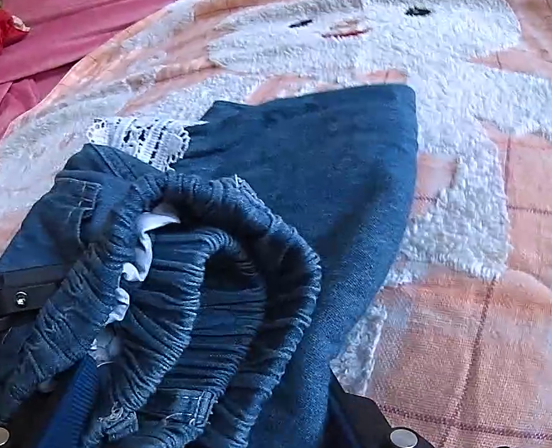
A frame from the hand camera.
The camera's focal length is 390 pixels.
How much further from the lens than the waistband @ <203, 354> is the spot at pixel <514, 139>?
2.0 inches, approximately.
Which is the closer of the two, the spot at pixel <497, 419> or the spot at pixel <466, 292>?
The spot at pixel <497, 419>, it seems.
Which has the larger distance to the camera, the spot at pixel <418, 313> or the spot at pixel <91, 428>?
The spot at pixel <418, 313> is the more distant one.
Report the depth value at the spot at pixel <66, 68>.
Maybe 24.0 inches.
